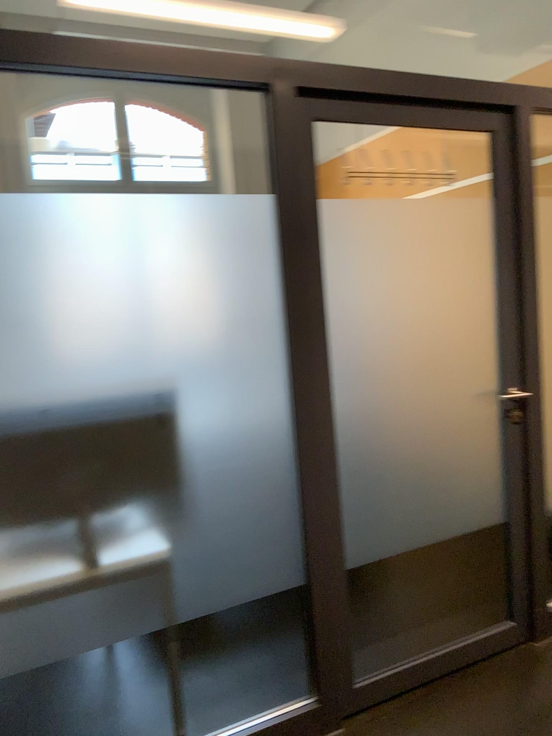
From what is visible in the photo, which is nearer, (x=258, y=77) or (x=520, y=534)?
(x=258, y=77)

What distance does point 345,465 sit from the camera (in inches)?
80.4

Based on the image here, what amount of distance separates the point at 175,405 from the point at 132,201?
22.6 inches

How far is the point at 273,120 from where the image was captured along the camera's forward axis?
1.80 m

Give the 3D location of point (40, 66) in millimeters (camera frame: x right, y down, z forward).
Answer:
(-588, -744, 1522)

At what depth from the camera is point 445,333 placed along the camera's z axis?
2211 mm

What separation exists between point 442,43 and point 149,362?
3.38 m

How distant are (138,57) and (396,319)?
1.13 m

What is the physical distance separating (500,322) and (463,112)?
0.76m

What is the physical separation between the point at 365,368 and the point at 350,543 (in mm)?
599

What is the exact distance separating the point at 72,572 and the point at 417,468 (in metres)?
1.19

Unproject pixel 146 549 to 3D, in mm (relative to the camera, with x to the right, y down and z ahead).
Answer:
(-370, 520, 1739)

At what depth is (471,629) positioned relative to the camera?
2492 millimetres

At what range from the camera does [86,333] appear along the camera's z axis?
1.63 meters

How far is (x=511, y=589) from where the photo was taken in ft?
8.05

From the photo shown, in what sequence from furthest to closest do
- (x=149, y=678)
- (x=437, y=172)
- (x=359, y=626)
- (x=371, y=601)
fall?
(x=437, y=172)
(x=371, y=601)
(x=359, y=626)
(x=149, y=678)

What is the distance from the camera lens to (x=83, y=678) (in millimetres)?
2359

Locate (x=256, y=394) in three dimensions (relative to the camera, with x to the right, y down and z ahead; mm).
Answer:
(-64, 85, 1858)

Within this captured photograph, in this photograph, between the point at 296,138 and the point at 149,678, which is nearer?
the point at 296,138

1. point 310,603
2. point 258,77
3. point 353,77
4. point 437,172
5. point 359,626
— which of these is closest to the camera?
point 258,77

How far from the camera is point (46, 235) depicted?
1.58 metres

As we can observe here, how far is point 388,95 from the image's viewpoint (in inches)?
78.5

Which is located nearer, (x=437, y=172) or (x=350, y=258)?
(x=350, y=258)
